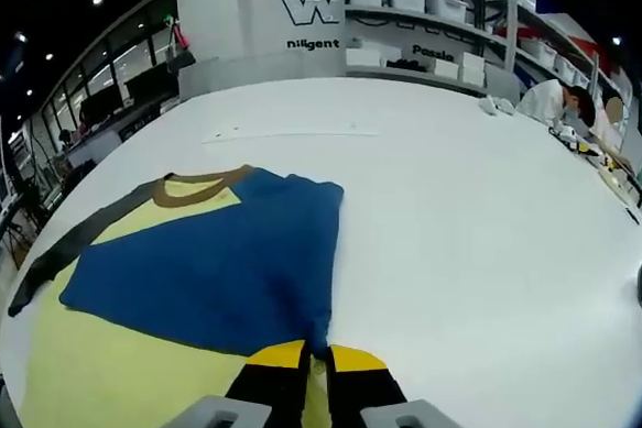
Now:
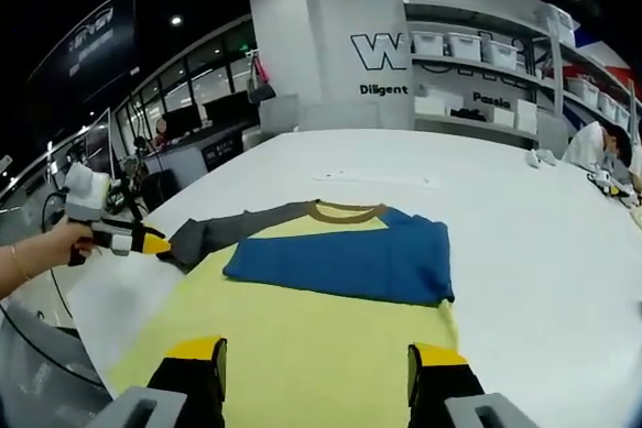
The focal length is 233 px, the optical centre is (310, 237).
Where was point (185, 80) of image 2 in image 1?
[108, 62]
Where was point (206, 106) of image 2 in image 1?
[127, 84]
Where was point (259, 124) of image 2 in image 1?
[178, 94]
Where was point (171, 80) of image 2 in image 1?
[94, 65]
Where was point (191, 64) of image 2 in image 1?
[113, 44]
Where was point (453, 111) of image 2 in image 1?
[389, 62]
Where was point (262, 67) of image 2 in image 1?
[182, 34]
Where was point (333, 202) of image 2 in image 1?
[213, 173]
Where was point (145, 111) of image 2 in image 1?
[70, 102]
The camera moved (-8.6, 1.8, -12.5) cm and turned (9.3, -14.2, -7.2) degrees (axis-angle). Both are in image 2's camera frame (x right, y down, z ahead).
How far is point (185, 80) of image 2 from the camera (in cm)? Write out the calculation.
Same point in image 1: (108, 62)
Lens distortion: too large to triangulate
Depth ≈ 311.6 cm
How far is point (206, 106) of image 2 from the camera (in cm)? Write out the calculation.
Same point in image 1: (127, 84)
Lens distortion: too large to triangulate
Depth ≈ 294.0 cm
